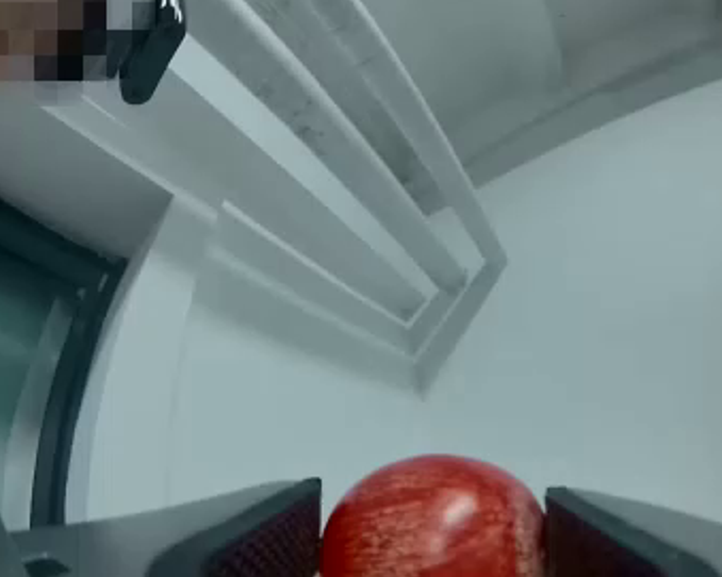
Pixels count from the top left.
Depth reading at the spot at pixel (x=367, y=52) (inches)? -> 27.8 in.
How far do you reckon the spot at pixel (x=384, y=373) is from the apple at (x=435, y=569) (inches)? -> 40.6 in.
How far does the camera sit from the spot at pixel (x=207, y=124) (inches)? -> 30.4 in.
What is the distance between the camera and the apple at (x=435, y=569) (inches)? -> 2.8 in.
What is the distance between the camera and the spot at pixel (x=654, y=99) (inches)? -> 45.6 in.
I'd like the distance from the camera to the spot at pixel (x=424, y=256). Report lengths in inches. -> 46.5 in.
